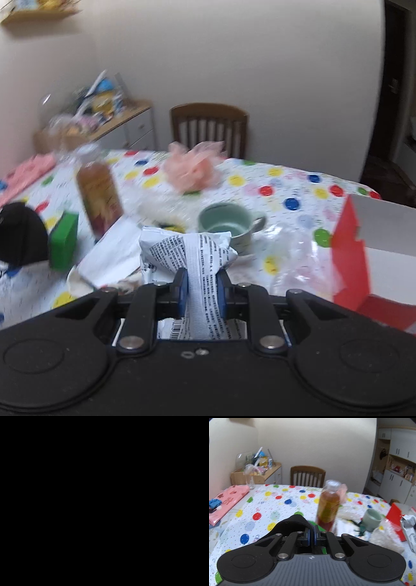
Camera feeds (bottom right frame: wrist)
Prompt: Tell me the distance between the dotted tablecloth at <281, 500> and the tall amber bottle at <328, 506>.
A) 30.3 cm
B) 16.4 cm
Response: A

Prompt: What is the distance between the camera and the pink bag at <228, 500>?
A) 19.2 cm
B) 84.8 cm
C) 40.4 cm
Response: C

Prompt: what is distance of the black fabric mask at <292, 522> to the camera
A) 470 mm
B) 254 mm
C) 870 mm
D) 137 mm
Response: D

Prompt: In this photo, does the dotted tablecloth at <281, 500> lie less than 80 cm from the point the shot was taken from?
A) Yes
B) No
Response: A

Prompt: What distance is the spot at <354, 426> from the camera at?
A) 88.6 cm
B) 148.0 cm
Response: A

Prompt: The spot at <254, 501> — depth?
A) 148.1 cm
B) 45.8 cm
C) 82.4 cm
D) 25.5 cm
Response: B

